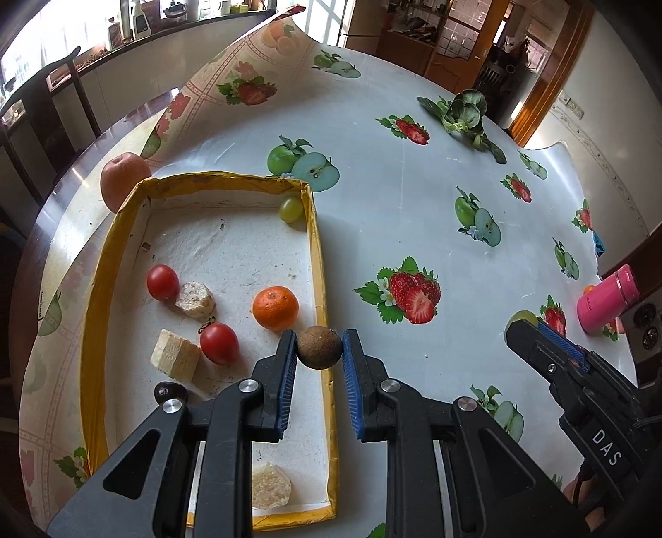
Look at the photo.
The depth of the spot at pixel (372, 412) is 7.0 centimetres.
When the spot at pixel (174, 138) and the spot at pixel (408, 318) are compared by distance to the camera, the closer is the spot at pixel (408, 318).
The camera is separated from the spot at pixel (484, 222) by 30.5 centimetres.
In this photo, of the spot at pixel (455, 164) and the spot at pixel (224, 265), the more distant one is the spot at pixel (455, 164).
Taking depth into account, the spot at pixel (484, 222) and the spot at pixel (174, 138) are 45.5 centimetres apart.
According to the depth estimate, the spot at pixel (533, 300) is 25.9 centimetres from the camera.
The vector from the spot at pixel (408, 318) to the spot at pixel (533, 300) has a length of 21.4 centimetres.
